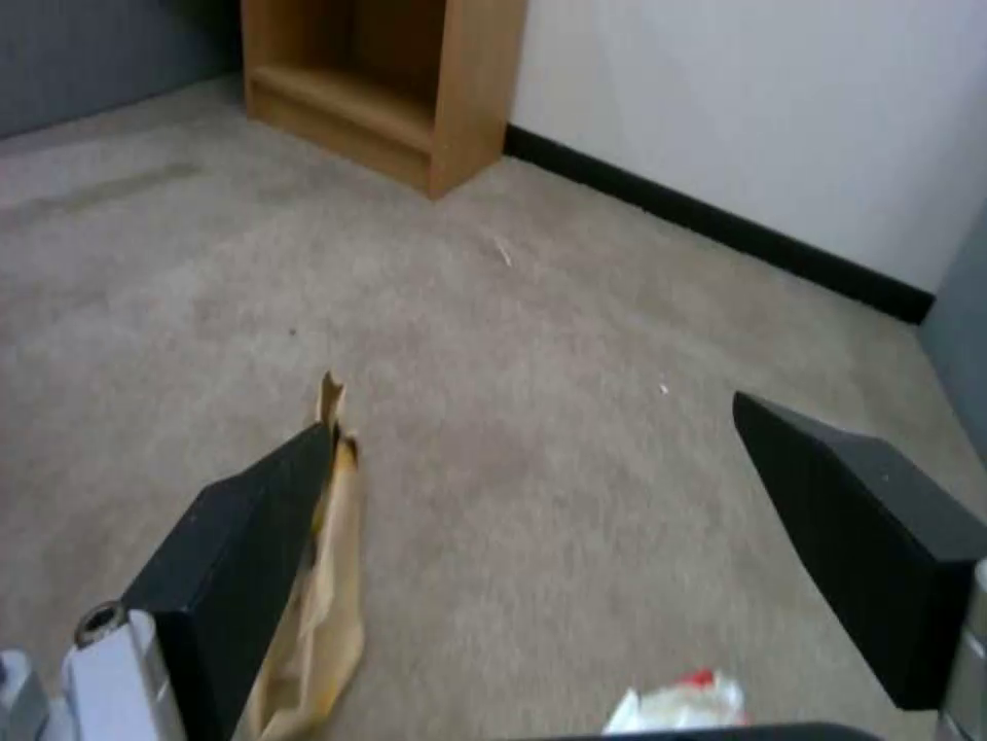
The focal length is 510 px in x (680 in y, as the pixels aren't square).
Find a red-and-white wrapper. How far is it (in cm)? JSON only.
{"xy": [678, 705], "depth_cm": 30.6}
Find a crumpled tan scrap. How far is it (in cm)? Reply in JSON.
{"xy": [329, 608], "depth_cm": 29.1}
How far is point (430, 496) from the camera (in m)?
0.412
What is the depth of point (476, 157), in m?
0.944
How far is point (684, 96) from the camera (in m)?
0.929
